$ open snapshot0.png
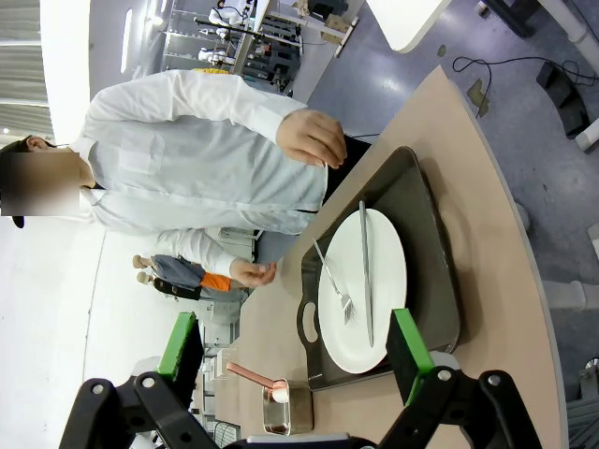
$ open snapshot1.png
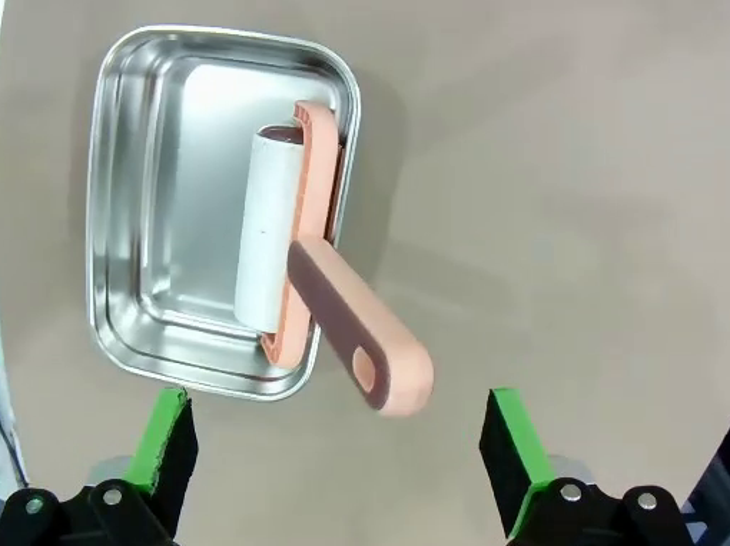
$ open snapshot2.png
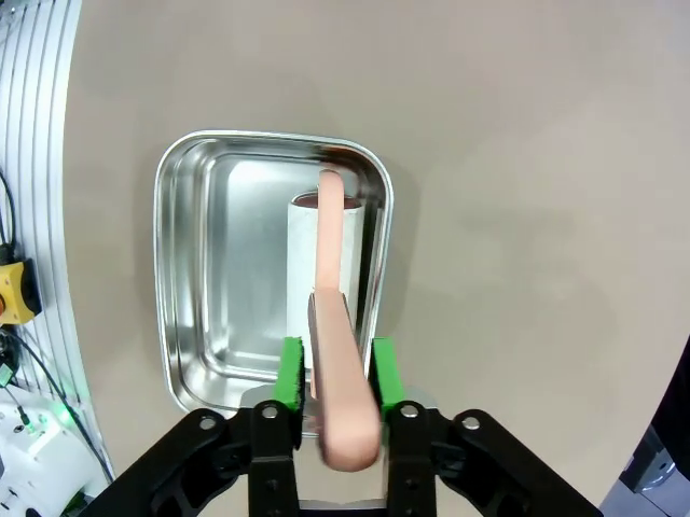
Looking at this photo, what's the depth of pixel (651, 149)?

23.8 cm

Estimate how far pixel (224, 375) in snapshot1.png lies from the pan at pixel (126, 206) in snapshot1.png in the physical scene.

11.1 cm

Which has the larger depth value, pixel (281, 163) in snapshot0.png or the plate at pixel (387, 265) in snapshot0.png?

pixel (281, 163) in snapshot0.png

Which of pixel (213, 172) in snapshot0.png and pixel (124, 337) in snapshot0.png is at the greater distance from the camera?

pixel (124, 337) in snapshot0.png

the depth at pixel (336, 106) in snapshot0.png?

269.9 cm

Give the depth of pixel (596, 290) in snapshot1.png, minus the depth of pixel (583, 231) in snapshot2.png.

4.9 cm

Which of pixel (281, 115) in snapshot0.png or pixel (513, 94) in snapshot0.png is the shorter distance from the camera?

pixel (281, 115) in snapshot0.png

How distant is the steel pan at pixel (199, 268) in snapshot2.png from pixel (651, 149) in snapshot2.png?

36.3 cm

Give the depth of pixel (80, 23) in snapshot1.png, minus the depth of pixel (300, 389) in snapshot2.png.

13.4 cm

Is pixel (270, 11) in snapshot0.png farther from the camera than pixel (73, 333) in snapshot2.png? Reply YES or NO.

YES

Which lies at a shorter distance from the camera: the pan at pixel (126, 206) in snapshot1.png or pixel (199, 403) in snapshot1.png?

the pan at pixel (126, 206) in snapshot1.png

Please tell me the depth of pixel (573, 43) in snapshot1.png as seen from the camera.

25.8 cm

